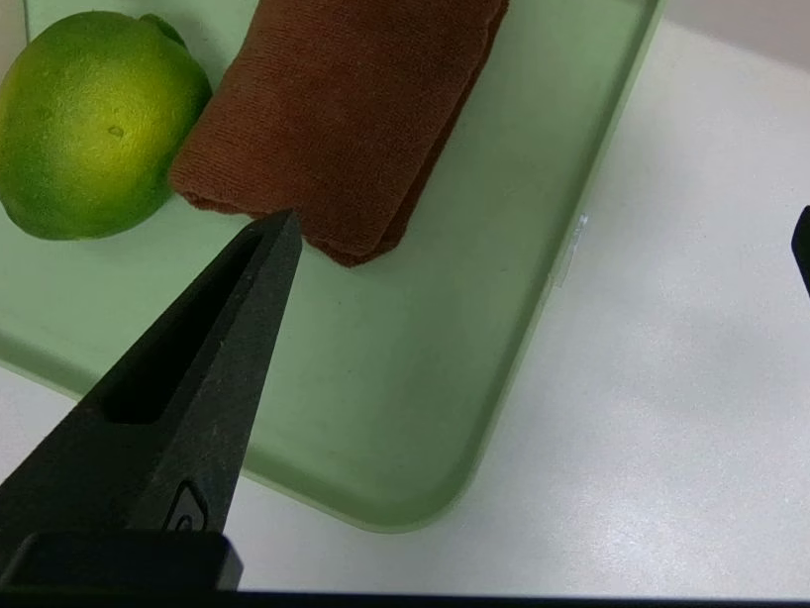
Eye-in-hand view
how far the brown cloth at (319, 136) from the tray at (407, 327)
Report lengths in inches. approx 3.4 inches
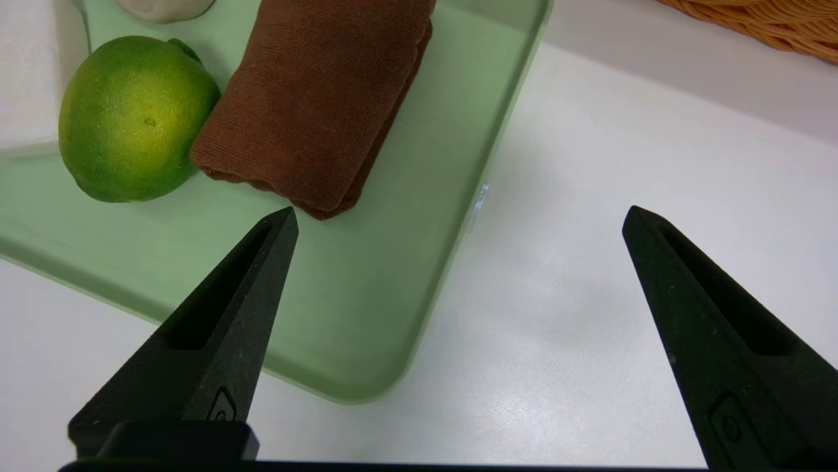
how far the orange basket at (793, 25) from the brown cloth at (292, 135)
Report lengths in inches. approx 9.7 inches
